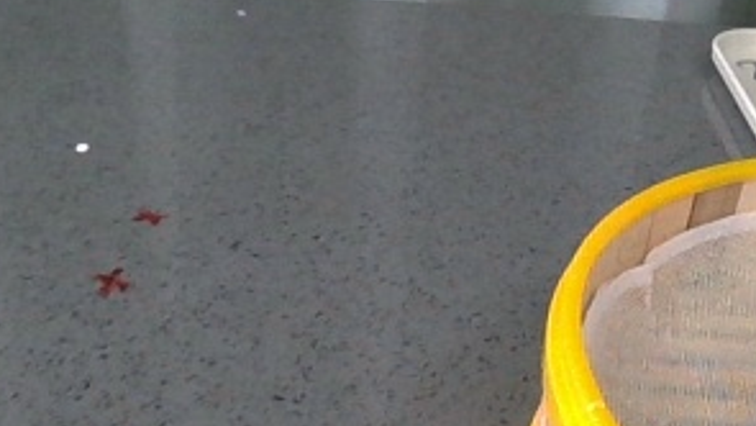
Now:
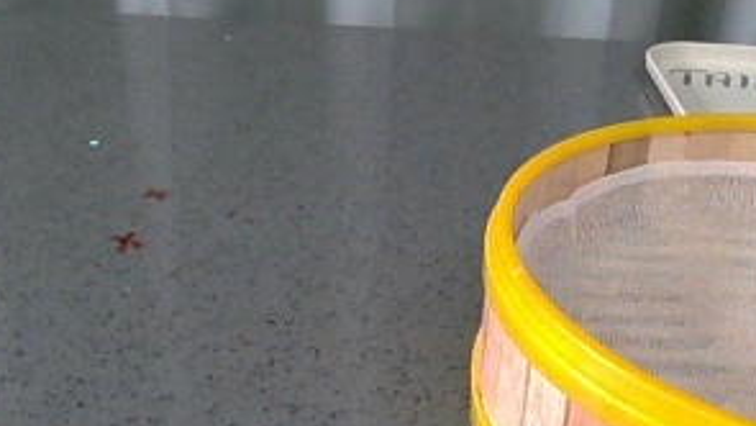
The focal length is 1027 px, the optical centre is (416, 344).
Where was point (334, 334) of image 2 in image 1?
[353, 416]
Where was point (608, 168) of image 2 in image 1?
[690, 221]
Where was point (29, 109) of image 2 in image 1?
[13, 101]
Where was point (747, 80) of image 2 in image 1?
out of view
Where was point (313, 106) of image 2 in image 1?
[335, 101]
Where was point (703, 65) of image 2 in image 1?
out of view
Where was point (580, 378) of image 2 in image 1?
out of view
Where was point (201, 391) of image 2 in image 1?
out of view
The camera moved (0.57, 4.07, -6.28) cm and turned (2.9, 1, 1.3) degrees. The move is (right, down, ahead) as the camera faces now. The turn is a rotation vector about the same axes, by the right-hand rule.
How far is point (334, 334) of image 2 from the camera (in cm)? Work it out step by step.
Same point in image 1: (353, 416)
Lens distortion: small
Corrected for the turn = (353, 416) rotated by (-2.9, -1, -1.3) degrees = (337, 470)
Parallax in y = 470 - 334 = 136 px
Pixels from centre = 470 - 344 = 126 px
Depth = (focal length × move down - pixels from centre × move ahead) / parallax = (1027 × 4.07 - 126 × (-6.28)) / 136 = (4179.89 - (-791.28)) / 136 = 4971.17 / 136 = 36.6 cm
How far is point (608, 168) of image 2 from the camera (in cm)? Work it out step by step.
Same point in image 1: (690, 221)
Lens distortion: small
Corrected for the turn = (690, 221) rotated by (-2.9, -1, -1.3) degrees = (667, 268)
Parallax in y = 268 - 168 = 100 px
Pixels from centre = 268 - 344 = -76 px
Depth = (focal length × move down - pixels from centre × move ahead) / parallax = (1027 × 4.07 - (-76) × (-6.28)) / 100 = (4179.89 - 477.28) / 100 = 3702.61 / 100 = 37.0 cm
